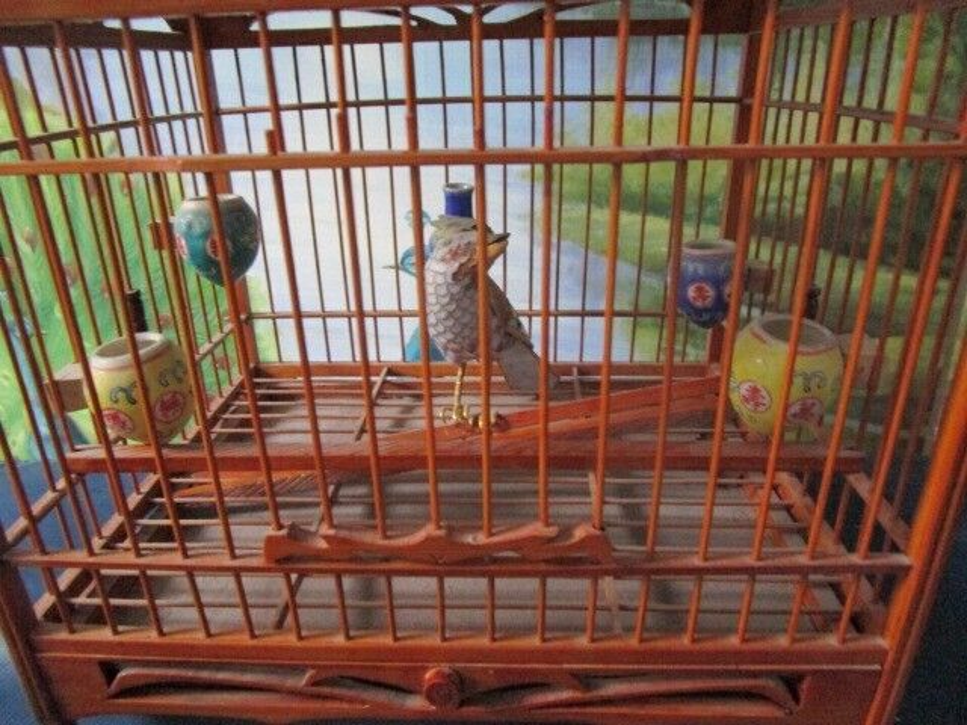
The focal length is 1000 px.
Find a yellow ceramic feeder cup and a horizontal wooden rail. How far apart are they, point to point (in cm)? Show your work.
Yellow ceramic feeder cup: at (769, 375), depth: about 37.4 cm
Horizontal wooden rail: at (491, 568), depth: about 37.0 cm
Difference in the image plane: about 12.6 cm
Depth difference = 37.4 - 37.0 = 0.4 cm
Straight-line distance = sqrt(difference in the image plane^2 + depth difference^2) = sqrt(12.6^2 + 0.4^2) = 12.6 cm
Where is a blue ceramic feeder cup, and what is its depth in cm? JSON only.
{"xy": [204, 237], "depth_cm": 43.8}
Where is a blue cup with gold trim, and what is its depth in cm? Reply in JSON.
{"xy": [706, 280], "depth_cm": 43.0}
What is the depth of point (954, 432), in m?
0.343
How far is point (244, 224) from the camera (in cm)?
44.7
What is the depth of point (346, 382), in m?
0.575
